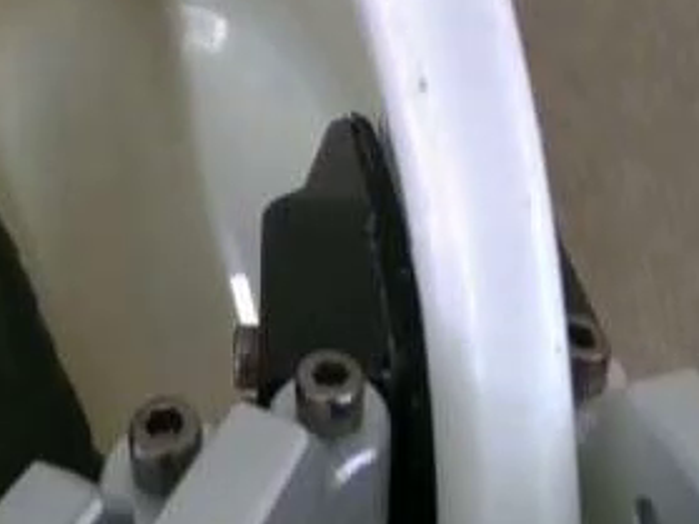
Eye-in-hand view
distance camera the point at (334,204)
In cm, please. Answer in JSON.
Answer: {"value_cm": 11.5}
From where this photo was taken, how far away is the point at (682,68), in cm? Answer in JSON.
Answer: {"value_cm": 39.5}
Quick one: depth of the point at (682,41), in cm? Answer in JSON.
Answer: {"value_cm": 39.5}
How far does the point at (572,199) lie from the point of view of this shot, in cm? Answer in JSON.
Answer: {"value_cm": 40.6}
